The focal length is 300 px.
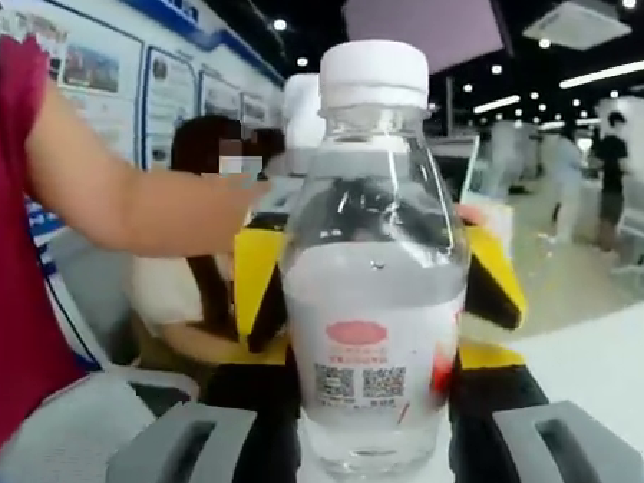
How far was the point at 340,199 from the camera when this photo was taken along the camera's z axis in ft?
0.225

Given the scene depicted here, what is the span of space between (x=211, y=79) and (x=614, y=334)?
121.92 inches

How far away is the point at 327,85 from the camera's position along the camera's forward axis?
75 millimetres

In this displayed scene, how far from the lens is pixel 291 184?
0.172 meters

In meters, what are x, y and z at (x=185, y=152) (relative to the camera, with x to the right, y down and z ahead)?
(-0.315, -0.189, 0.622)

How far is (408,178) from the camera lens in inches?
2.62

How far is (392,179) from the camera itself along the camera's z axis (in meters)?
0.066

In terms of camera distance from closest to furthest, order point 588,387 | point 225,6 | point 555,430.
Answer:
point 555,430 < point 588,387 < point 225,6

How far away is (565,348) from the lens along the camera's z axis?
41.4cm

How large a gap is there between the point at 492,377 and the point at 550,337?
22.67 inches

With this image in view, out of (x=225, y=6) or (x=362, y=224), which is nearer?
(x=362, y=224)

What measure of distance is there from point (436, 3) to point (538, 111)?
180.12 inches

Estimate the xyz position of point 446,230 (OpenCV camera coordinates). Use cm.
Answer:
(2.8, -0.2, 6.6)

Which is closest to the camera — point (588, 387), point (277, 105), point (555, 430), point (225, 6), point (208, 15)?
point (555, 430)

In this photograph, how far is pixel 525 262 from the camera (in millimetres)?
2596

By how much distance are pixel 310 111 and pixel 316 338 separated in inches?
5.28

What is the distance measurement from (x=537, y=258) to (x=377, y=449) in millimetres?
3403

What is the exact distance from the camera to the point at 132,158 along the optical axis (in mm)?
1542

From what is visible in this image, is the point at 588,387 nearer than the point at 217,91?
Yes

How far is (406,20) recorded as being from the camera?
0.487 metres

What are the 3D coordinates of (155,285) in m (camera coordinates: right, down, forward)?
(-0.337, 0.096, 0.545)

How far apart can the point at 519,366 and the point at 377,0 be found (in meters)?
0.779

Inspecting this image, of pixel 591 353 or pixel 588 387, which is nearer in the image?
pixel 588 387
